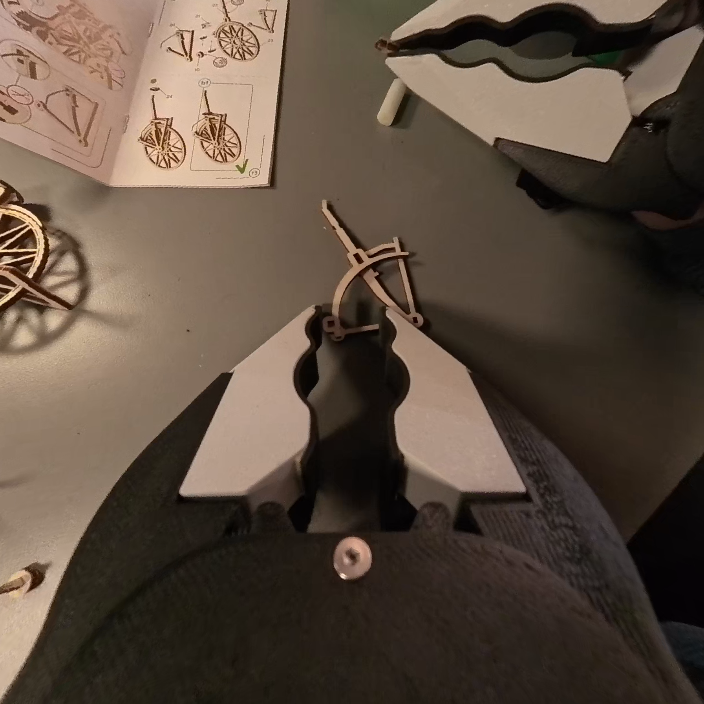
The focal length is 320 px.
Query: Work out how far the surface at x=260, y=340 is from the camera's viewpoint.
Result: 15.1 centimetres
